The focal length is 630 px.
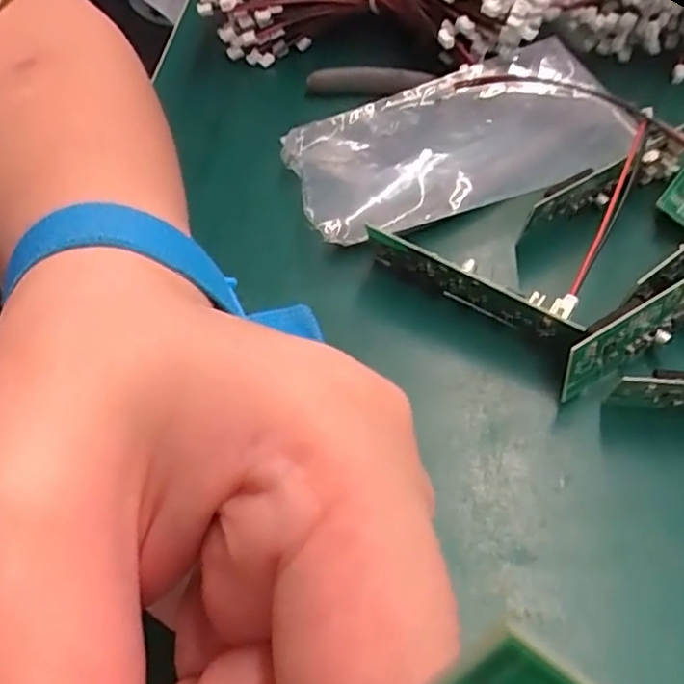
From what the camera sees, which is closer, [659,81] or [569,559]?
[569,559]

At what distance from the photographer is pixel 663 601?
157mm

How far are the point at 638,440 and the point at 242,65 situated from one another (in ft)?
0.859

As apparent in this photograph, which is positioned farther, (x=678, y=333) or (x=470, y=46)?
(x=470, y=46)

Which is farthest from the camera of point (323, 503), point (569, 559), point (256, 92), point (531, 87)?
point (256, 92)

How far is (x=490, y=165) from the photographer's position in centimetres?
24.0

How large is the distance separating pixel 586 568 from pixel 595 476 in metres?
0.027

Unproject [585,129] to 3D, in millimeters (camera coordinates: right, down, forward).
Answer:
(99, -86, 256)

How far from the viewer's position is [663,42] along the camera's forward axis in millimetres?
280

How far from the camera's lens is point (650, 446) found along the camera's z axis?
18.2 centimetres

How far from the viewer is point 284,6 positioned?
0.295 m

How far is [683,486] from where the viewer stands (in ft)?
0.571

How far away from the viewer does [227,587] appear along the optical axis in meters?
0.074

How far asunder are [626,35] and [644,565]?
0.740 ft

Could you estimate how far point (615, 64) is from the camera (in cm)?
29.2

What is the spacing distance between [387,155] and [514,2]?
0.089m

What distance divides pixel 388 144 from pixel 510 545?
0.164 metres

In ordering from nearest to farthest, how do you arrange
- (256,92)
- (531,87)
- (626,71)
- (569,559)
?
(569,559) < (531,87) < (626,71) < (256,92)

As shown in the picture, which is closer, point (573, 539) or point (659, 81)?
point (573, 539)

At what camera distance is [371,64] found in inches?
11.13

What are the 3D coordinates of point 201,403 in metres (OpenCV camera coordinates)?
(-0.017, 0.007, 0.077)

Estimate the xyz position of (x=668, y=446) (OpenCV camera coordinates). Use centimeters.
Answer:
(9.4, 3.0, 18.1)
